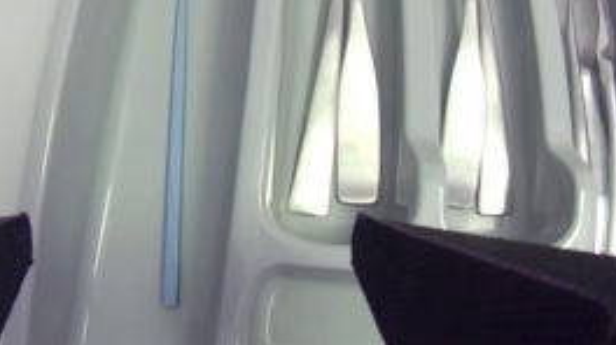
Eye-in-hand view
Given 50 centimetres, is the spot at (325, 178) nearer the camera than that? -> yes
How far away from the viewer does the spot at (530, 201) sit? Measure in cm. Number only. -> 21.7
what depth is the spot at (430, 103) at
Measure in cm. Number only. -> 21.7
